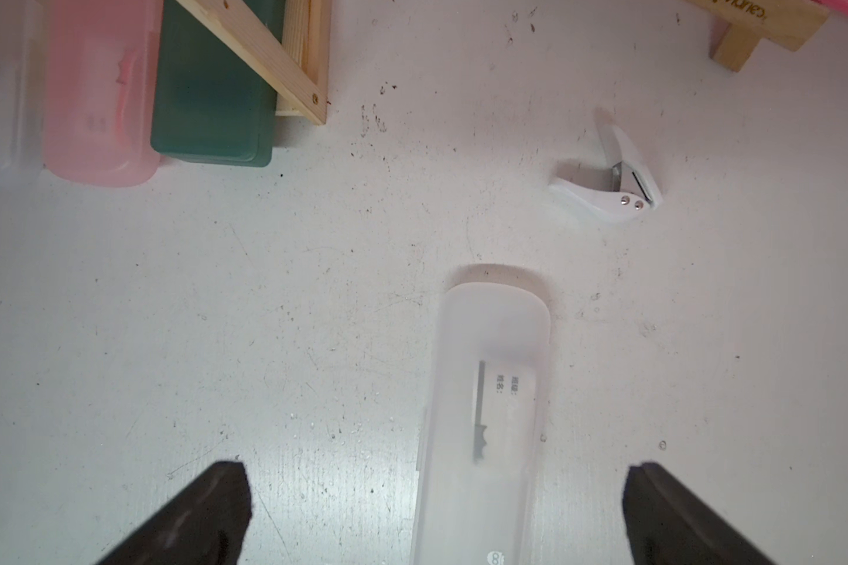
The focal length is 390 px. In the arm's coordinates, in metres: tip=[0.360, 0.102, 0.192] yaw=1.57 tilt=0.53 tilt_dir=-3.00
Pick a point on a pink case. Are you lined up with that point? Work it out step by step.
Pink case: pixel (104, 30)
Going straight down, the gripper lands at: (466, 360)
Gap right in the picture ≈ -0.245 m
Gap up in the picture ≈ 0.206 m
Picture right, in the arm's axes = (cos(yaw), sin(yaw)) = (cos(1.57), sin(1.57)) = (0.001, 1.000)
Picture up, in the arm's axes = (-sin(yaw), cos(yaw)) = (-1.000, 0.001)
Move = gap right · picture right + gap up · picture up = -0.245 · (0.001, 1.000) + 0.206 · (-1.000, 0.001) = (-0.206, -0.245) m
New position = tip + move = (0.360, 0.102) + (-0.206, -0.245) = (0.154, -0.143) m
Distance to move = √((-0.206)² + (-0.245)²) = 0.320 m
Lined up (within 0.02 m)? 0.320 ≥ 0.02, so no
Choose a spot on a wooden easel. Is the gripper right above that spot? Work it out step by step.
Wooden easel: pixel (760, 7)
Going straight down, the gripper lands at: (466, 360)
Gap right in the picture ≈ 0.160 m
Gap up in the picture ≈ 0.187 m
Picture right, in the arm's axes = (cos(yaw), sin(yaw)) = (cos(1.57), sin(1.57)) = (0.001, 1.000)
Picture up, in the arm's axes = (-sin(yaw), cos(yaw)) = (-1.000, 0.001)
Move = gap right · picture right + gap up · picture up = 0.160 · (0.001, 1.000) + 0.187 · (-1.000, 0.001) = (-0.187, 0.160) m
New position = tip + move = (0.360, 0.102) + (-0.187, 0.160) = (0.173, 0.262) m
Distance to move = √((-0.187)² + 0.160²) = 0.246 m
Lined up (within 0.02 m)? 0.246 ≥ 0.02, so no
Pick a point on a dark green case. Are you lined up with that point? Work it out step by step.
Dark green case: pixel (213, 105)
Going straight down, the gripper lands at: (466, 360)
Gap right in the picture ≈ -0.159 m
Gap up in the picture ≈ 0.151 m
Picture right, in the arm's axes = (cos(yaw), sin(yaw)) = (cos(1.57), sin(1.57)) = (0.001, 1.000)
Picture up, in the arm's axes = (-sin(yaw), cos(yaw)) = (-1.000, 0.001)
Move = gap right · picture right + gap up · picture up = -0.159 · (0.001, 1.000) + 0.151 · (-1.000, 0.001) = (-0.151, -0.159) m
New position = tip + move = (0.360, 0.102) + (-0.151, -0.159) = (0.209, -0.057) m
Distance to move = √((-0.151)² + (-0.159)²) = 0.219 m
Lined up (within 0.02 m)? 0.219 ≥ 0.02, so no
